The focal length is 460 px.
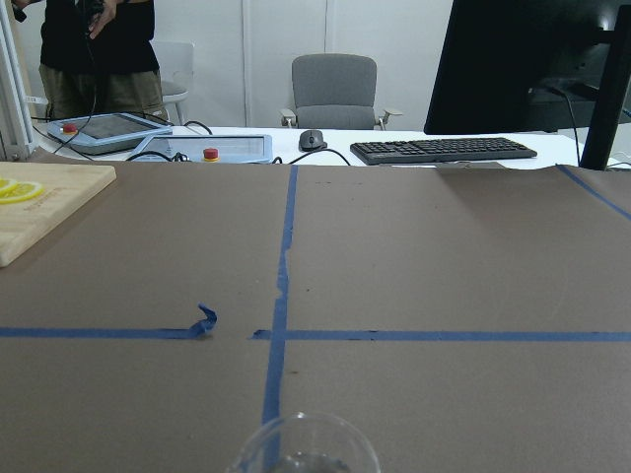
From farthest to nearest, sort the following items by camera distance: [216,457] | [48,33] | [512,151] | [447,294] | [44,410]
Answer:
[48,33]
[512,151]
[447,294]
[44,410]
[216,457]

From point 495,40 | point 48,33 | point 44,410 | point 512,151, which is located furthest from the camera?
point 48,33

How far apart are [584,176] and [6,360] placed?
719 mm

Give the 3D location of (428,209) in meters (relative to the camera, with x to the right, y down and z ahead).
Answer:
(0.132, -0.030, 0.540)

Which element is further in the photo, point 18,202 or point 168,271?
point 18,202

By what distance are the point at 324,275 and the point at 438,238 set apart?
0.142 meters

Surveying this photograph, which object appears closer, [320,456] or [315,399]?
[320,456]

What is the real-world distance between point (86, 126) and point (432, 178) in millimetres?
928

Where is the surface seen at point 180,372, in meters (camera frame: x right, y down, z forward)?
(-0.085, 0.086, 0.285)

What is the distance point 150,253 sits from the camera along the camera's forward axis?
0.422 meters

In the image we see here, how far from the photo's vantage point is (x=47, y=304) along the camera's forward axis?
345mm

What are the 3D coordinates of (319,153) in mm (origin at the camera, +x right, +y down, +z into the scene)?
(8, -200, 1117)

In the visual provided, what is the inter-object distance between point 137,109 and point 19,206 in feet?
4.117

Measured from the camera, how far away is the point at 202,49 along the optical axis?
7.730 feet

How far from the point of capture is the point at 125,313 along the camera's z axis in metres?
0.338

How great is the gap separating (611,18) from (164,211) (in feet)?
2.441

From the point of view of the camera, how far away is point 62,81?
1.503 meters

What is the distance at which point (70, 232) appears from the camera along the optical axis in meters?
0.455

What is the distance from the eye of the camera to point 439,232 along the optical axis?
19.06 inches

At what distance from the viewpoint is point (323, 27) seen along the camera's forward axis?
7.704ft

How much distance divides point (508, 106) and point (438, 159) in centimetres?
32.9

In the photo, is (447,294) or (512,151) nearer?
(447,294)

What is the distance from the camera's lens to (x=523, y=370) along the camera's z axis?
296 mm
